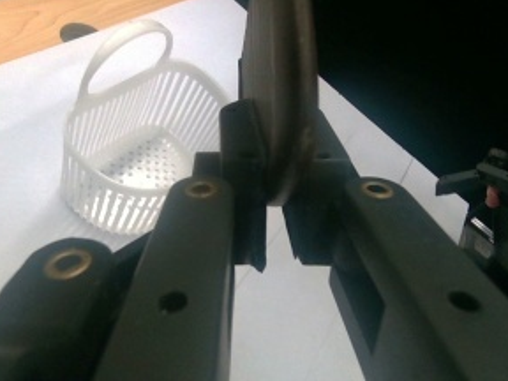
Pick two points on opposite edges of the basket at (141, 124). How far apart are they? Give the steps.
True size ≈ 14.7 cm
Edges: (70, 205), (186, 63)
Size in the image = √((186 − 70)² + (205 − 63)²) = 183 px
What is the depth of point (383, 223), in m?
0.069
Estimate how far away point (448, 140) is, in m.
1.061
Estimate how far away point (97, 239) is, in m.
0.305
